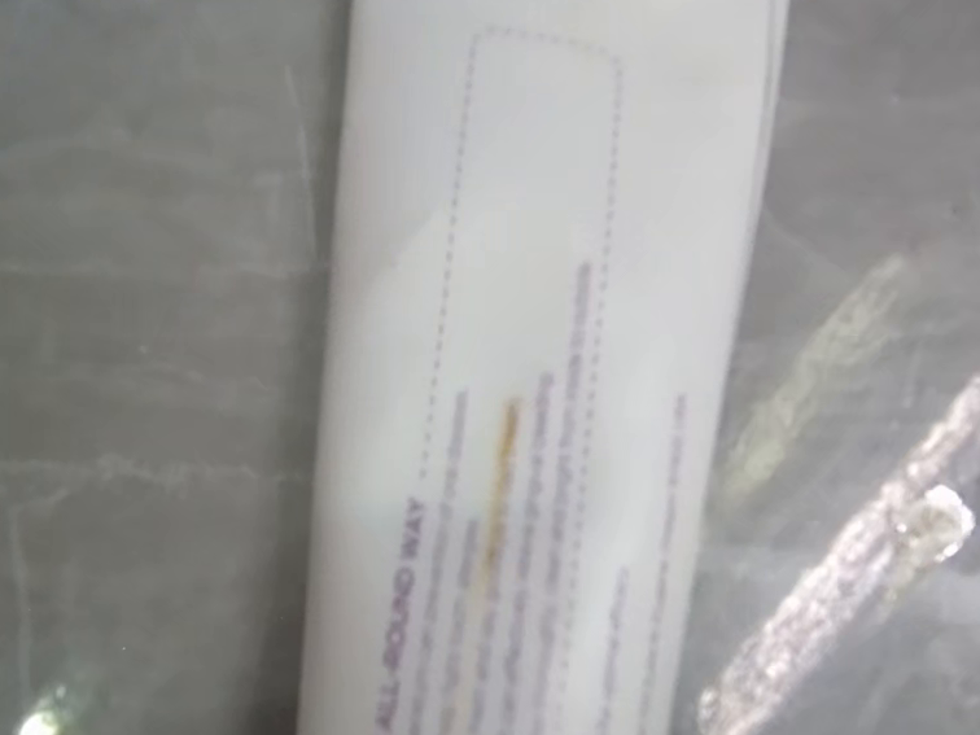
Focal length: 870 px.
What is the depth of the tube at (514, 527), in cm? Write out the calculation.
Real size ≈ 4.0 cm
Opposite edges: (313, 506), (699, 547)
Apparent size = √((699 − 313)² + (547 − 506)²) = 388 px
Depth = focal length × real size ÷ apparent size = 870 × 4.0 ÷ 388 = 9.0 cm
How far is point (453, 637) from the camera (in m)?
0.087
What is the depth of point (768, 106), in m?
0.098
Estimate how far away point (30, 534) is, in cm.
9.8
